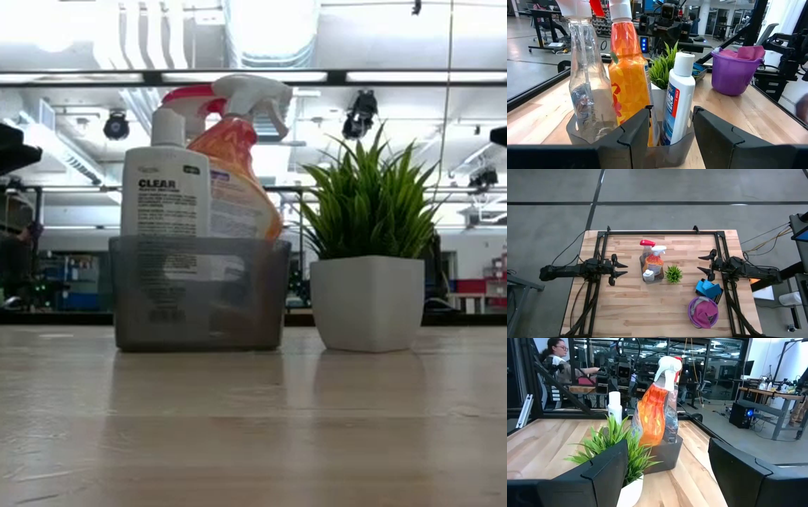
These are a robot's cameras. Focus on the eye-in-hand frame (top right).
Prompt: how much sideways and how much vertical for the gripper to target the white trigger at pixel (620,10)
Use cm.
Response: 6.7 cm to the left; 8.4 cm up

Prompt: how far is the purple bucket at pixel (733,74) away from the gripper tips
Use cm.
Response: 43.7 cm

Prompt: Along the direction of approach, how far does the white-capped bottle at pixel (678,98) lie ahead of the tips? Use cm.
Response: 9.5 cm

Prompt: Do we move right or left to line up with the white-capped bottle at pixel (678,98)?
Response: right

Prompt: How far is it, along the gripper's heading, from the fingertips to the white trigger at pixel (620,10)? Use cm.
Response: 15.3 cm

